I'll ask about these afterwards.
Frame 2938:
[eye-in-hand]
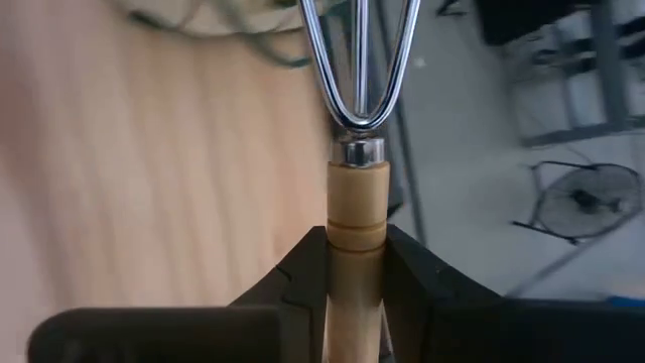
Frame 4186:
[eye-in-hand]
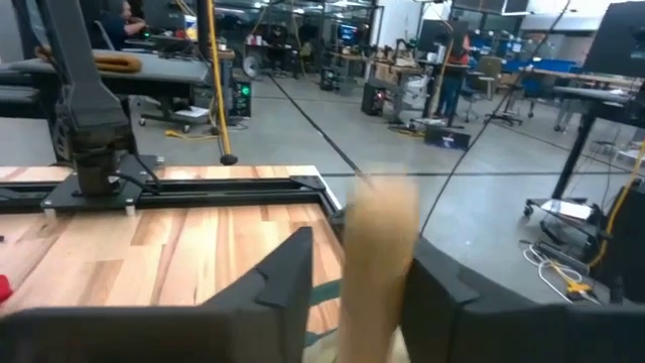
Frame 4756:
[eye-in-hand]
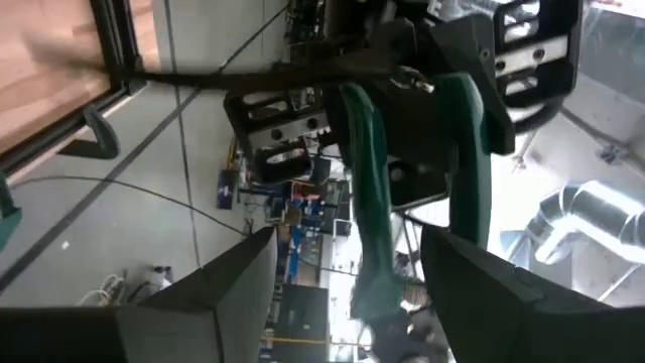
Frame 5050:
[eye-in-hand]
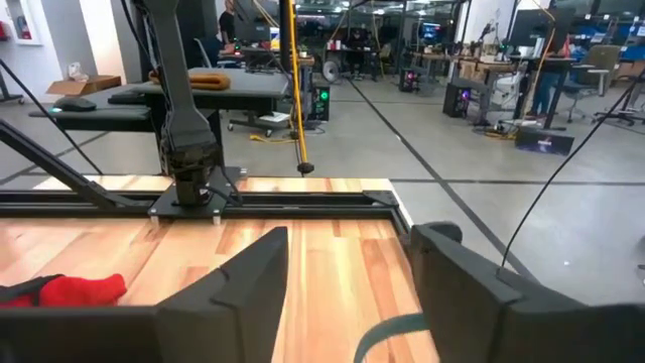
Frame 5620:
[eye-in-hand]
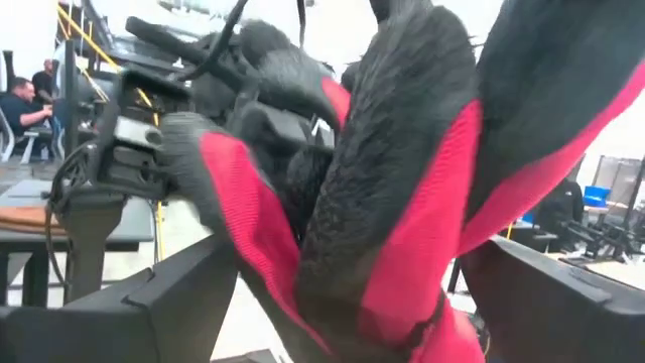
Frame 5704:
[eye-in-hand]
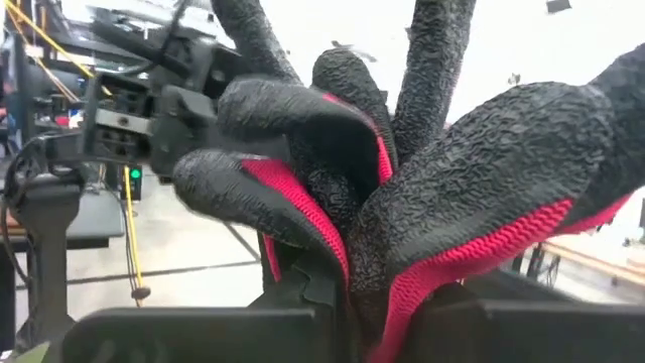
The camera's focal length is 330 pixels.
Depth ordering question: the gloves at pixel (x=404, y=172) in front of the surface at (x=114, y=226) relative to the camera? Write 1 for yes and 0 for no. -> 1
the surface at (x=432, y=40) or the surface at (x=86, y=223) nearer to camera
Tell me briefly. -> The surface at (x=432, y=40).
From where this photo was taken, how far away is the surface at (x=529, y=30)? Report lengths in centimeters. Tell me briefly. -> About 287.1 cm from the camera.
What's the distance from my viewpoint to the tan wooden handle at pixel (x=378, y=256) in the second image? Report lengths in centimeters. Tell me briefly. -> Estimated at 8.1 cm.
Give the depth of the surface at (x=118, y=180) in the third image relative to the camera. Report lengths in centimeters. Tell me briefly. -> Somewhere near 207.7 cm.
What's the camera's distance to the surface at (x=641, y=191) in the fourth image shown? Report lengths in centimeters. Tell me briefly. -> I'd say 277.3 cm.
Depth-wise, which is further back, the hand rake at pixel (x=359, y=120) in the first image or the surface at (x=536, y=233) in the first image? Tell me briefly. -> The surface at (x=536, y=233) in the first image is further away.
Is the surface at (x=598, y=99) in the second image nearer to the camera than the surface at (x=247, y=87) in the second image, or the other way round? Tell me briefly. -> The surface at (x=598, y=99) in the second image is the nearer one.
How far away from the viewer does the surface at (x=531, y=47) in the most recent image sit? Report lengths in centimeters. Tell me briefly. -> Roughly 288.9 cm.
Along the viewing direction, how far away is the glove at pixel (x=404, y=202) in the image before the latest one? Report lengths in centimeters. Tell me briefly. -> Depth: 6.5 cm.
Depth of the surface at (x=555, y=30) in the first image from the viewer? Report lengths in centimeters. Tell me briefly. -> It's about 221.4 cm away.
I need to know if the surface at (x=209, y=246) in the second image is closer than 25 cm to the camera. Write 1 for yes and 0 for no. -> 0
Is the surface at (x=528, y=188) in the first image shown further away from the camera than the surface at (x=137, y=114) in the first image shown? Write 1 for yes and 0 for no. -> 1
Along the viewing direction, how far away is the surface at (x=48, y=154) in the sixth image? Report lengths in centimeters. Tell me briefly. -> The depth is 45.8 cm.
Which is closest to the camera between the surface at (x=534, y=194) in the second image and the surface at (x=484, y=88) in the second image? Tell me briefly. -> It looks like the surface at (x=534, y=194) in the second image is nearer.
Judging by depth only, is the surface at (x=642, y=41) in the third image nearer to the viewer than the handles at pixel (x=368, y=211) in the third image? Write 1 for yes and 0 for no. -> 0
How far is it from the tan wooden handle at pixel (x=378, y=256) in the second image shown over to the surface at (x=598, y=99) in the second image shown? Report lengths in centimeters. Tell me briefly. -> Estimated: 272.5 cm.
